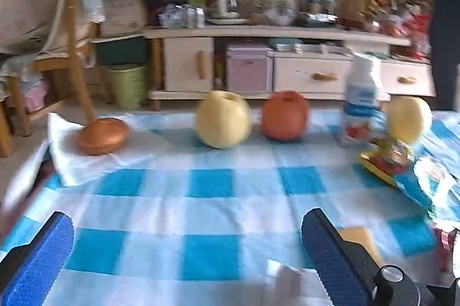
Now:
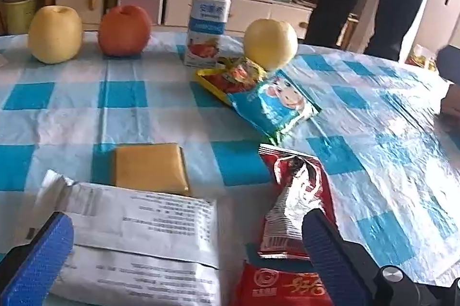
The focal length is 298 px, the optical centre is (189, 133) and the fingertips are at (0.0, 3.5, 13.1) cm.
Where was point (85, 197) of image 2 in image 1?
[317, 282]
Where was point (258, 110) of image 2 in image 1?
[417, 188]
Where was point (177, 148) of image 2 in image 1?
[368, 231]
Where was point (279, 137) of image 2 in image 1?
[434, 210]
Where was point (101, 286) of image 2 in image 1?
out of view
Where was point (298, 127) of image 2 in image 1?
[444, 198]
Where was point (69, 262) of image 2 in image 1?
out of view
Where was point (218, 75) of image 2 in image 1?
[378, 157]
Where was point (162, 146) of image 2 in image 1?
[356, 230]
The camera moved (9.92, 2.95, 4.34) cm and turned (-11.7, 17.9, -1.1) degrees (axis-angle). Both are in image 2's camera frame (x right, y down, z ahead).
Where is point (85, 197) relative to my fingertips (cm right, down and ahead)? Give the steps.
In image 1: (317, 282)
Lens distortion: too large to triangulate
Estimated depth ≈ 19.0 cm
Right of the camera ≈ -7.1 cm
Down from the camera ≈ 4.4 cm
From the fingertips = (right, down, depth) - fingertips = (-7.1, 4.4, 19.0) - (0.0, 3.5, 13.1) = (-7.1, 0.9, 5.9) cm
If I closed now, would that point be between the fingertips? no
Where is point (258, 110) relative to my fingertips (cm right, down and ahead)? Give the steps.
In image 1: (417, 188)
Lens distortion: too large to triangulate
Estimated depth ≈ 29.9 cm
Right of the camera = (x - centre x) * depth / focal length = (258 - 189) * 29.9 / 298 = 6.9 cm
Down from the camera = (y - centre y) * depth / focal length = (110 - 133) * 29.9 / 298 = -2.3 cm
From the fingertips = (right, down, depth) - fingertips = (6.9, -2.3, 29.9) - (0.0, 3.5, 13.1) = (6.9, -5.8, 16.8) cm
If I closed now, would that point be between the fingertips? no
